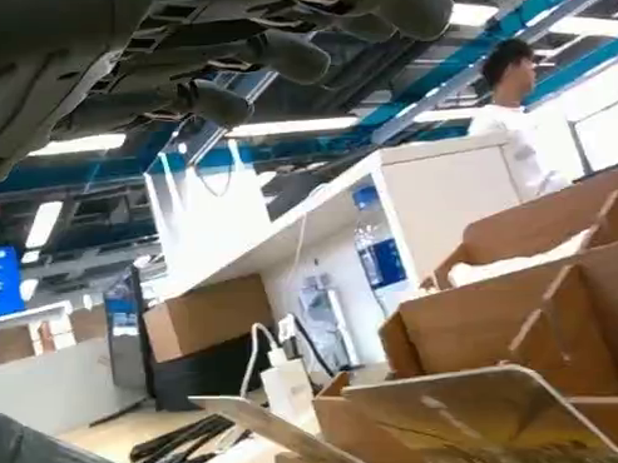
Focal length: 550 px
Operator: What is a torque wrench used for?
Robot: It is used to tighten bolts or nuts to a set torque.
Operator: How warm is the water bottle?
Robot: I can't tell the bottle's temperature from a photo.
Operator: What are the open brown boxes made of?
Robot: They appear to be made of cardboard.
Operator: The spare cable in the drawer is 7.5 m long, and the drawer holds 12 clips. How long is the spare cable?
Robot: The spare cable is 7.5 m long.
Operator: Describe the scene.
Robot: This is a tilted view of a cluttered desk area in a large indoor space with ceiling lights and blue beams. Open cardboard boxes, cables and a white shelf holding a bottle are in view. A dark-haired person in a white top is in the background.
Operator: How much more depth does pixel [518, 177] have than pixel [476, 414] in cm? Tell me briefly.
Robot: Around 55.0 centimetres deeper.
